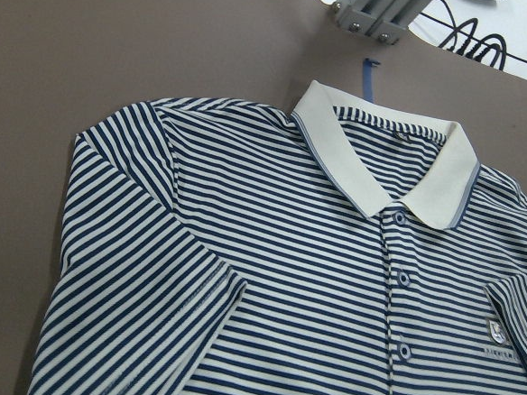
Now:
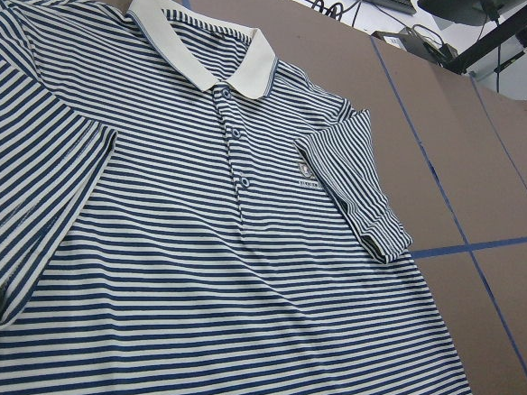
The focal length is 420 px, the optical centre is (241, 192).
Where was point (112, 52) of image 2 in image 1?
[265, 165]
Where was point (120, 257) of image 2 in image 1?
out of view
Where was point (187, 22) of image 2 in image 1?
[364, 121]
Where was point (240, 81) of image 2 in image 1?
[422, 199]
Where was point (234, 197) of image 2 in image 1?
[385, 374]
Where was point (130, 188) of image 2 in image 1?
[251, 352]
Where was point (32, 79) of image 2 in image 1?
[166, 209]
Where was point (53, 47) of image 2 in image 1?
[199, 161]
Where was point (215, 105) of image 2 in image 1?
[381, 234]
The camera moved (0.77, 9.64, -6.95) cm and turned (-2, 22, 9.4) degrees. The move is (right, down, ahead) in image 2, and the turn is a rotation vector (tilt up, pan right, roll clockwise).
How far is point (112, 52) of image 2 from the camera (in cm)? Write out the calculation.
In image 1: (265, 165)
Lens distortion: small
Corrected for the turn = (265, 165) rotated by (2, -22, -9.4) degrees = (93, 158)
Shift in y = 158 - 52 = 106 px
Pixels from centre = 158 - 192 = -34 px
Depth = (focal length * move down - pixels from centre * move ahead) / shift = (420 * 9.64 - (-34) * (-6.95)) / 106 = (4048.8 - 236.3) / 106 = 3812.5 / 106 = 36.0 cm
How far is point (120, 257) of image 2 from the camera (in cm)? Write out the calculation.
In image 1: out of view, so can't triangulate
Depth: about 28.2 cm
